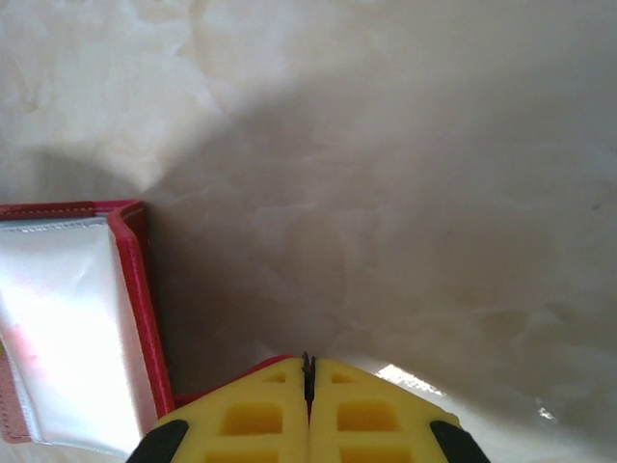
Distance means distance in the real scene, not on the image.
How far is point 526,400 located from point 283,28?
0.351 feet

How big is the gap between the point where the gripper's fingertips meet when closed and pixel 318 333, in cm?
1.8

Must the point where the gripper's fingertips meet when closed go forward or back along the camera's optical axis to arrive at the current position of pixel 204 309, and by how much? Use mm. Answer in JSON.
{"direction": "forward", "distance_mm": 39}

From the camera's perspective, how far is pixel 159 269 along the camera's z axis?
140mm

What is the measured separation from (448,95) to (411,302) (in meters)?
0.048

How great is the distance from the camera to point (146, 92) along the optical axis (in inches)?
4.97

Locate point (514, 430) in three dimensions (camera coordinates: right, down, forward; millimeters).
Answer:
(48, 45, 87)

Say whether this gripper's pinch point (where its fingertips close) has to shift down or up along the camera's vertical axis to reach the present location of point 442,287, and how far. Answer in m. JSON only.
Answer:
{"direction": "up", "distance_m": 0.023}

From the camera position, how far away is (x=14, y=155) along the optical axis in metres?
0.178

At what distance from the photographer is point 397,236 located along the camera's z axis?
9.3cm

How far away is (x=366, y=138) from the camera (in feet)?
0.300

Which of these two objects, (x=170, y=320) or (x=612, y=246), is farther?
(x=170, y=320)

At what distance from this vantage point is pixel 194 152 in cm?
12.0

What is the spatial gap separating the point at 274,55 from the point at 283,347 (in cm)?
8.4

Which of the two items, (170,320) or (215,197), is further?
(170,320)

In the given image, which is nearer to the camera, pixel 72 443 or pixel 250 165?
pixel 250 165

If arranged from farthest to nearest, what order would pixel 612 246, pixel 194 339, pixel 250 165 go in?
pixel 194 339 > pixel 250 165 > pixel 612 246

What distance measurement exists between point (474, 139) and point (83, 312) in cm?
13.0

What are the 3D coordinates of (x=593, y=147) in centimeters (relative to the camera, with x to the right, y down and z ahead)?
(5.3, -1.7, 7.0)

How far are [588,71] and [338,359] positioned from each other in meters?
0.087

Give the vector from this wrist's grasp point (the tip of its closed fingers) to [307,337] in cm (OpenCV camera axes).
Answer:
(-0.1, -0.5, 1.9)

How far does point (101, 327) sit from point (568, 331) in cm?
13.2

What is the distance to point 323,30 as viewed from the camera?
0.301 ft

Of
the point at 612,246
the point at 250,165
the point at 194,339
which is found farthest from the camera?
the point at 194,339

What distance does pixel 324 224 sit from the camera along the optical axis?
0.102 m

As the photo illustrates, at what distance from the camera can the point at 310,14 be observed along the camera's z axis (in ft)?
0.303

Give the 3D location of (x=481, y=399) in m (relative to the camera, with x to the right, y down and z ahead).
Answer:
(0.041, 0.039, 0.090)
